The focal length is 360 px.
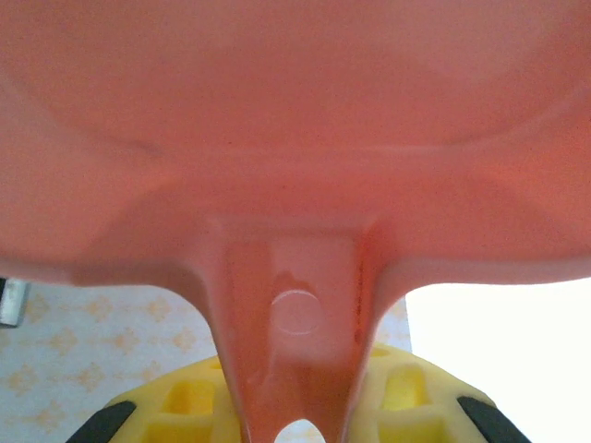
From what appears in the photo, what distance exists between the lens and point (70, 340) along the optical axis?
0.74m

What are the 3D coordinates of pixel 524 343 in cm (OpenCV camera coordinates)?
(44.9, 23.3, 69.1)

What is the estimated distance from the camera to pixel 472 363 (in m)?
0.76

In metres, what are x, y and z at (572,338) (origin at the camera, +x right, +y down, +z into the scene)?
(0.496, 0.205, 0.636)

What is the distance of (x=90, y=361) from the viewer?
74.2 cm

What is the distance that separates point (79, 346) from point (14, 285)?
0.18m

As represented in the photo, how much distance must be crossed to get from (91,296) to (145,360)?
7.12 inches

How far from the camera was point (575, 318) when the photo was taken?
2.076ft

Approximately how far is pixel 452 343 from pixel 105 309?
76.3 centimetres

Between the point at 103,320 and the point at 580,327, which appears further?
the point at 103,320

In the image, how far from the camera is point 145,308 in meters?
0.80

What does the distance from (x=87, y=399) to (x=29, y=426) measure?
0.10 metres

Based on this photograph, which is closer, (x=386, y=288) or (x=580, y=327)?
(x=386, y=288)

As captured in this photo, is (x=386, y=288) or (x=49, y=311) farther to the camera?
(x=49, y=311)

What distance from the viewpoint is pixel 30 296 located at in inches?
29.55

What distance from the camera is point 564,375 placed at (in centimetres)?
64.3

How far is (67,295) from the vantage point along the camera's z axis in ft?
2.53
